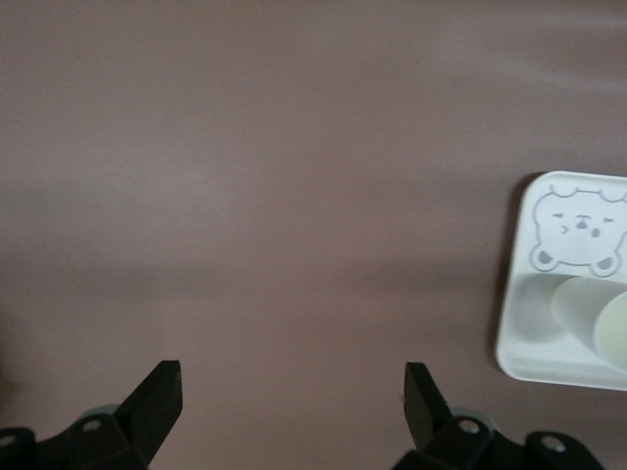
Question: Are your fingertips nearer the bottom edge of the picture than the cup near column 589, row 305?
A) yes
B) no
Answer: A

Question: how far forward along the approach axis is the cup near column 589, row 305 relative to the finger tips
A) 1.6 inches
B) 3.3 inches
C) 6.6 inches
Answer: C

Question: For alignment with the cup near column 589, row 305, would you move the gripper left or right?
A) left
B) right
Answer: B

